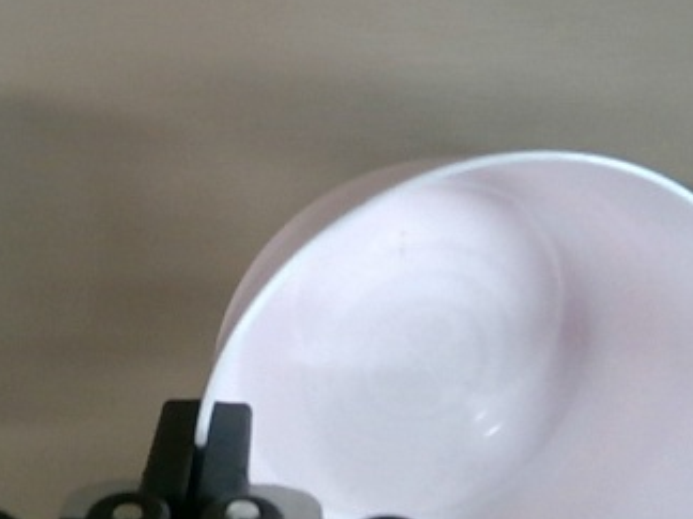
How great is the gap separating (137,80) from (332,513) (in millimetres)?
165

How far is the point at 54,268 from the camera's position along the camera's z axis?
290mm

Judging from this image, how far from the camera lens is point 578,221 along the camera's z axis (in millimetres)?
175

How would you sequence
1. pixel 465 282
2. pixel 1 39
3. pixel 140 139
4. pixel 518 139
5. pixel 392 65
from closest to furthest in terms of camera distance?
pixel 465 282, pixel 1 39, pixel 140 139, pixel 392 65, pixel 518 139

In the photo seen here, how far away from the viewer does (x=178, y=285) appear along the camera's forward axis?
0.308 meters

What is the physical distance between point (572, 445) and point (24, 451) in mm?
205

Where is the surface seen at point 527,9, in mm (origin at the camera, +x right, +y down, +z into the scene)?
(71, -99, 327)

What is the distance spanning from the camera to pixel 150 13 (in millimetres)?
279

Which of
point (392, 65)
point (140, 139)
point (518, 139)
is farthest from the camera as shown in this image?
point (518, 139)

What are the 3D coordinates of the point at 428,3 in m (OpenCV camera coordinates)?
(0.031, -0.098, 0.313)

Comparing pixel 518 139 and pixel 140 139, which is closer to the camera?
pixel 140 139

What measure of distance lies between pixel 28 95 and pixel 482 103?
173 millimetres

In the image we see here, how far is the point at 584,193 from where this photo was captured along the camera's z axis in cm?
16.5

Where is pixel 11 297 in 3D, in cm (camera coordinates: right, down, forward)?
(-12.0, 1.4, 28.8)

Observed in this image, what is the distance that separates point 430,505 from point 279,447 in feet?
0.123

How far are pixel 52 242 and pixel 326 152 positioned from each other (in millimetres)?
106

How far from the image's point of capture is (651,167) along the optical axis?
0.364 m

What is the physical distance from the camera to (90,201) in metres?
0.289

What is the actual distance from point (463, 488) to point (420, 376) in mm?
27

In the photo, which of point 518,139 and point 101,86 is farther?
point 518,139

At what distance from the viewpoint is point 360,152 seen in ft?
1.045

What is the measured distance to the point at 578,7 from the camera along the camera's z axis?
334 mm

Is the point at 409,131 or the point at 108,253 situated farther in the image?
the point at 409,131
